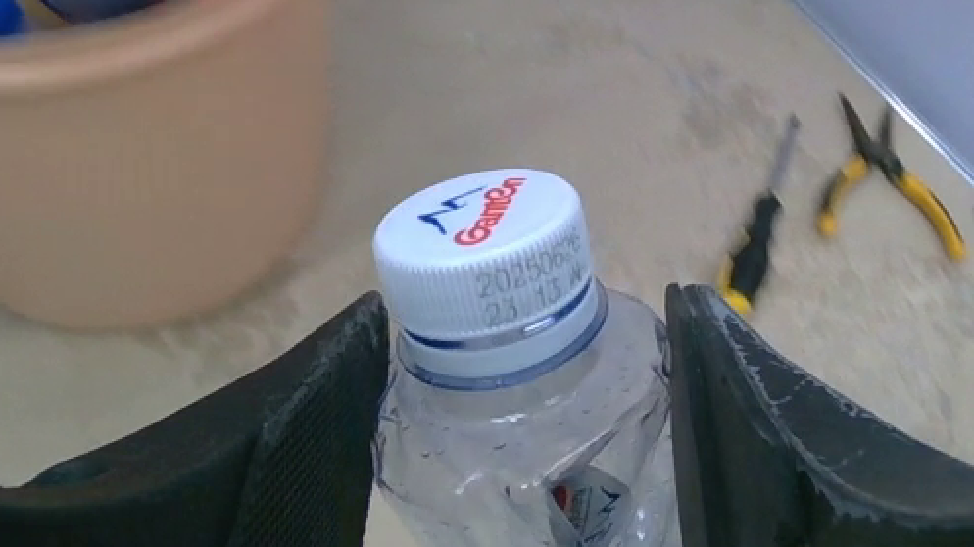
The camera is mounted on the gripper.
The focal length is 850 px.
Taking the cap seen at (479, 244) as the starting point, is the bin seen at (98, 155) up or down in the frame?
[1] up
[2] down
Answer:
1
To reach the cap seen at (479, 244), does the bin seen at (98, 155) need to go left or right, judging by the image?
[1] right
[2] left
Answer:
1
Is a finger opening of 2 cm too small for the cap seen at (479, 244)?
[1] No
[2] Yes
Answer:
2
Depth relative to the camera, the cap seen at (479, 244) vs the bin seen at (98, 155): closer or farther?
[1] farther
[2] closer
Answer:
2
